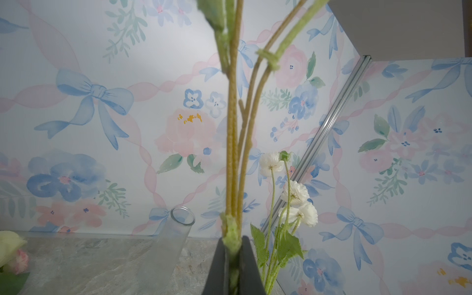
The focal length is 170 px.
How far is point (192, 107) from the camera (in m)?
0.503
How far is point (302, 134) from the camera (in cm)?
74.8
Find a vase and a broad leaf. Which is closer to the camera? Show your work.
Vase: at (169, 239), depth ≈ 41.0 cm
Broad leaf: at (172, 162), depth ≈ 53.6 cm
Depths: 41.0 < 53.6
Answer: vase
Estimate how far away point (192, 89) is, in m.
0.485
